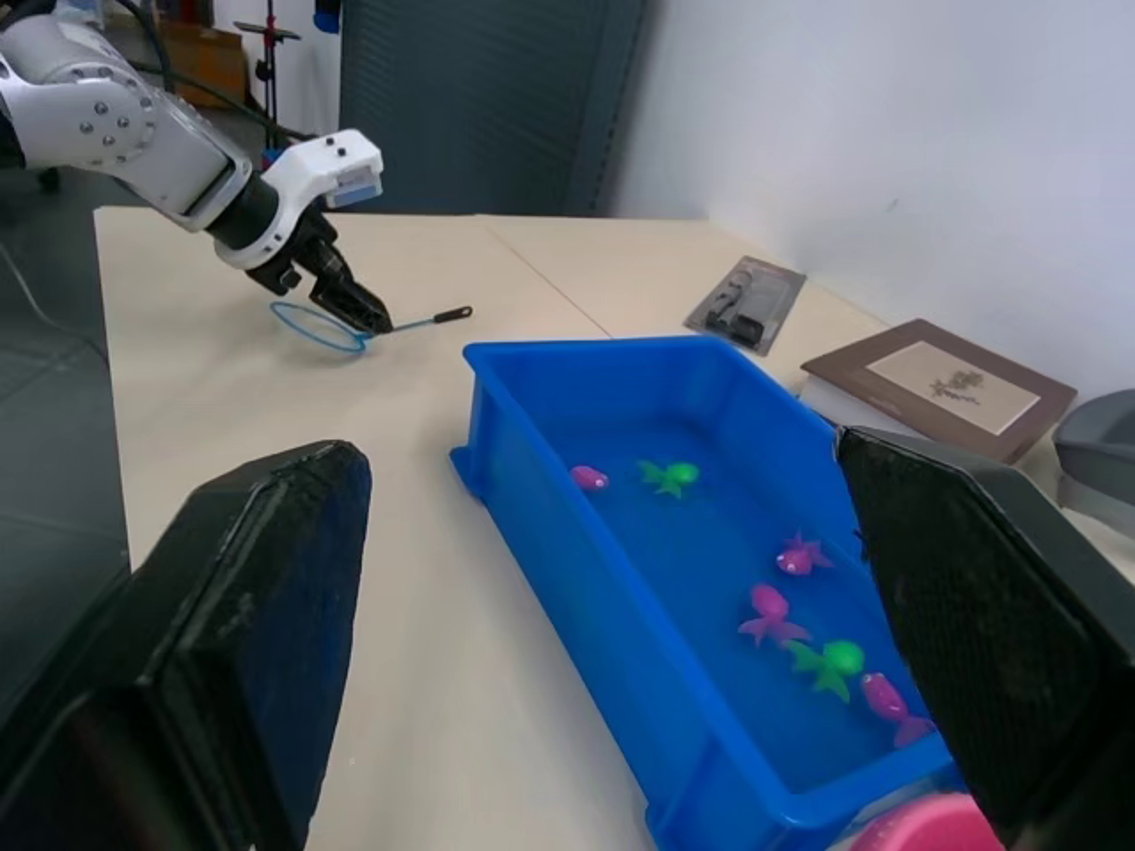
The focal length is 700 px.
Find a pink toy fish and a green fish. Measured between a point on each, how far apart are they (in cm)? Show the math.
Pink toy fish: at (770, 603), depth: about 36.1 cm
Green fish: at (841, 660), depth: about 33.6 cm
Difference across the image: about 3.5 cm
Depth difference = 36.1 - 33.6 = 2.5 cm
Straight-line distance = sqrt(difference across the image^2 + depth difference^2) = sqrt(3.5^2 + 2.5^2) = 4.3 cm
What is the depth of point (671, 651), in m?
0.249
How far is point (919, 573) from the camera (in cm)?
7.6
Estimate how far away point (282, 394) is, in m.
0.442
